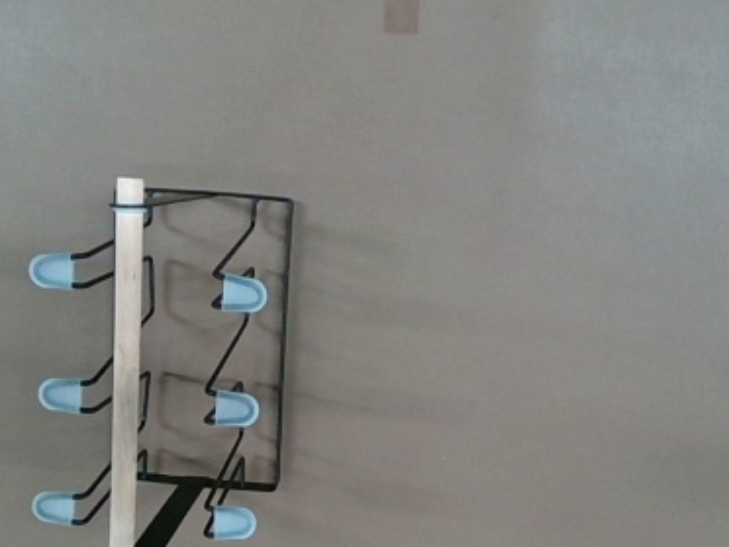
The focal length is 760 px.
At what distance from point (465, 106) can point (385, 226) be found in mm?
102

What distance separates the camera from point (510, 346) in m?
0.570

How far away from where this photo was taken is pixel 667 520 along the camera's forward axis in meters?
0.584

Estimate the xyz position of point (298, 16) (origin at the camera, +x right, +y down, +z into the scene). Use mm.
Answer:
(-46, -181, 542)

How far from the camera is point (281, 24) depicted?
544 millimetres

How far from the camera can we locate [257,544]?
0.602m

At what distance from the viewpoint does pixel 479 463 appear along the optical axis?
1.915ft

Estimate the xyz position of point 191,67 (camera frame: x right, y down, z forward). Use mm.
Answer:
(-125, -148, 551)

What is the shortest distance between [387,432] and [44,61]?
375 mm

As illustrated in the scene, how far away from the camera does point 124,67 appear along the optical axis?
0.553 metres

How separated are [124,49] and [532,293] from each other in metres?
0.345

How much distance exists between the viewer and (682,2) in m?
0.530

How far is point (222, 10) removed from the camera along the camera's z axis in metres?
0.544

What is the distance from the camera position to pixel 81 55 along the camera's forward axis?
1.814 feet

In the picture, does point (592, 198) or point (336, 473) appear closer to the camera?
point (592, 198)

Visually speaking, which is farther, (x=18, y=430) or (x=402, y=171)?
(x=18, y=430)

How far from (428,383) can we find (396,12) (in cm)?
27.0

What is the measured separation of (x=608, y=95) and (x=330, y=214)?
0.704 feet

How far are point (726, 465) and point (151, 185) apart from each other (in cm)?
48.3

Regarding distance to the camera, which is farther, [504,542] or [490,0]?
[504,542]

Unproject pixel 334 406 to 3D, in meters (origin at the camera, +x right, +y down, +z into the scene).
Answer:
(-0.024, 0.103, 0.582)
